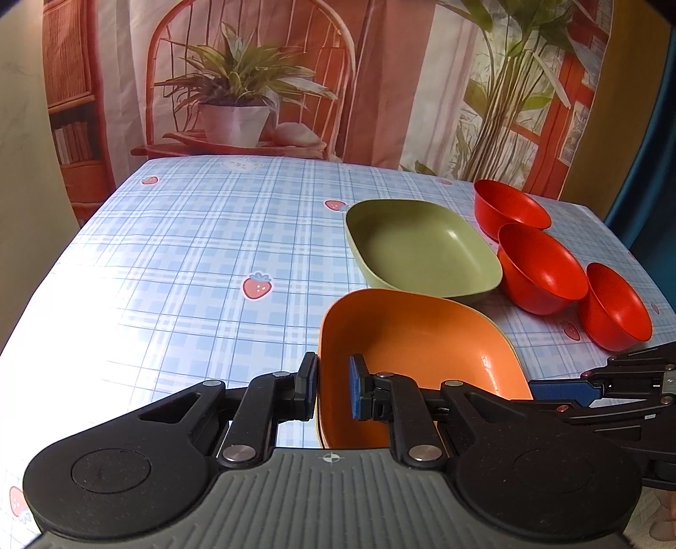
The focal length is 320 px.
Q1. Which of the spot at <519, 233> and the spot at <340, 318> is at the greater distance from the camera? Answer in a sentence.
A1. The spot at <519, 233>, it's more distant.

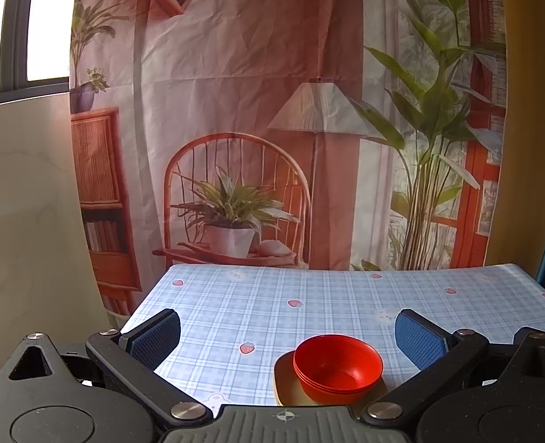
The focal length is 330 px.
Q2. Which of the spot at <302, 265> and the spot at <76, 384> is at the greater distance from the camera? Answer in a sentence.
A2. The spot at <302, 265>, it's more distant.

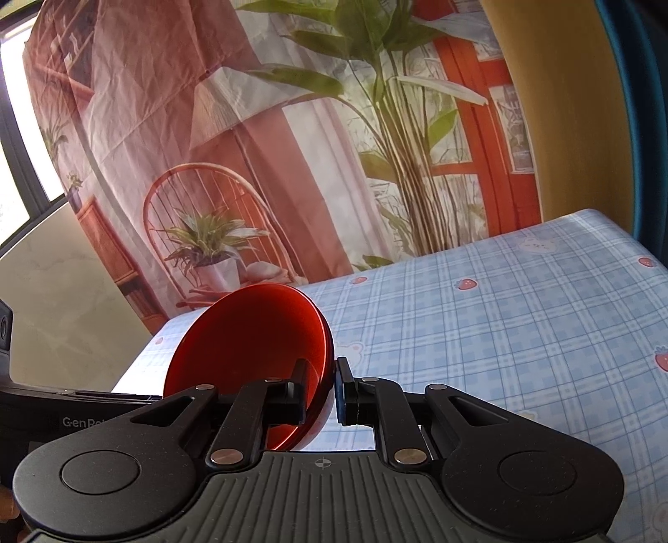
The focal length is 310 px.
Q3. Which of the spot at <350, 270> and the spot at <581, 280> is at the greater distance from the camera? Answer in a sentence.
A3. The spot at <350, 270>, it's more distant.

